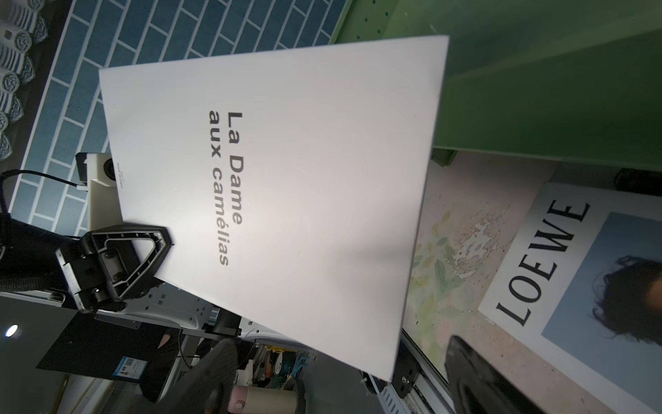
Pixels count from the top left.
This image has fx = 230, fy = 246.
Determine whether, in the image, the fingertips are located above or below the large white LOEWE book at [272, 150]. below
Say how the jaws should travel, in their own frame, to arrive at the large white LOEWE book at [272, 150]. left 1.4 inches; up 2.3 inches; forward 3.1 inches
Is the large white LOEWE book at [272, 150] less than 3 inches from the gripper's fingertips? no
